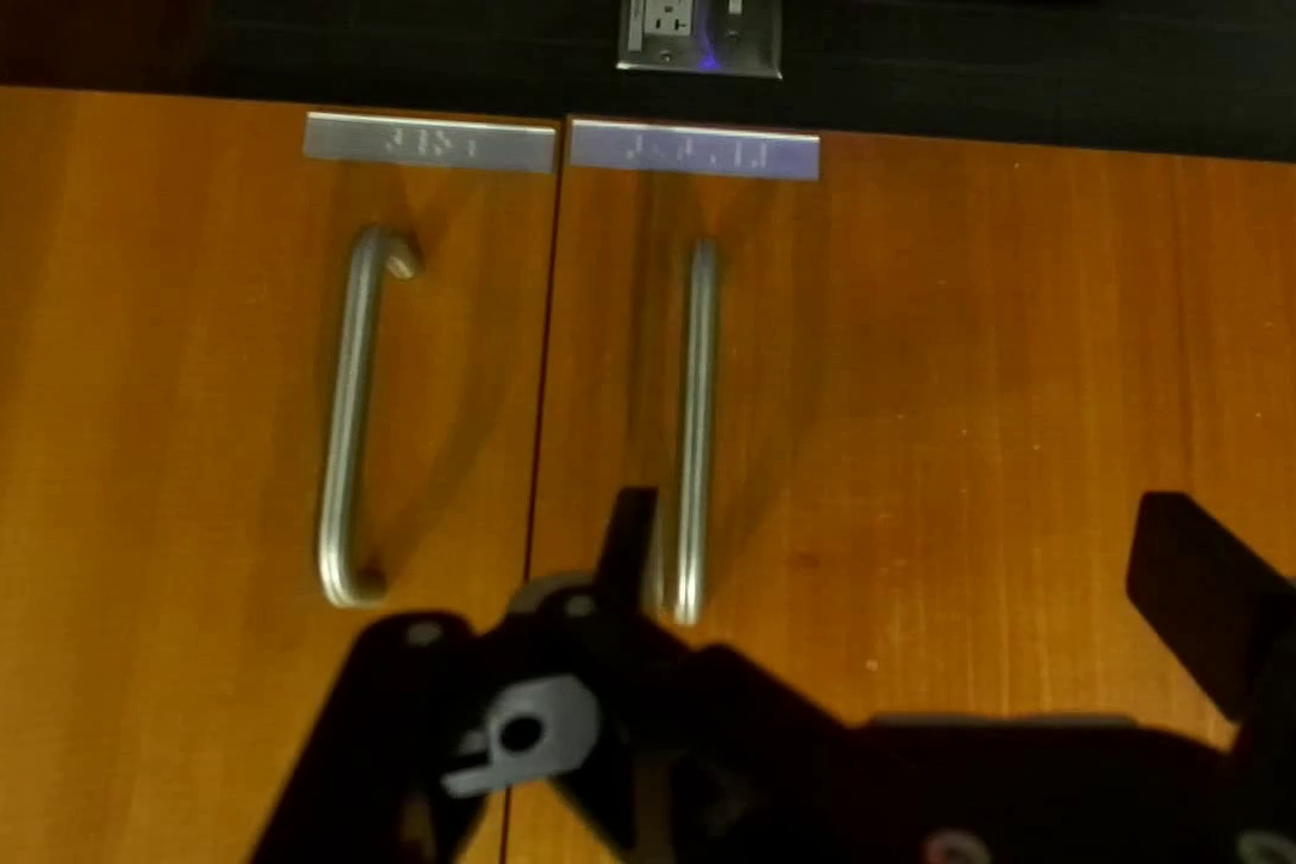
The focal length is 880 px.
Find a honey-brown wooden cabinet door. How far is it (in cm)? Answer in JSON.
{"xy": [1000, 396], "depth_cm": 26.0}
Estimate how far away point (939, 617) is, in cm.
24.7
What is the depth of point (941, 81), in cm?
61.6
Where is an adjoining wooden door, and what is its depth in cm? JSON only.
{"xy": [148, 360], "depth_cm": 25.4}
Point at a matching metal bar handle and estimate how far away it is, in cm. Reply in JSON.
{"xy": [347, 420], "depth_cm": 22.0}
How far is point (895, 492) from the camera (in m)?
0.253
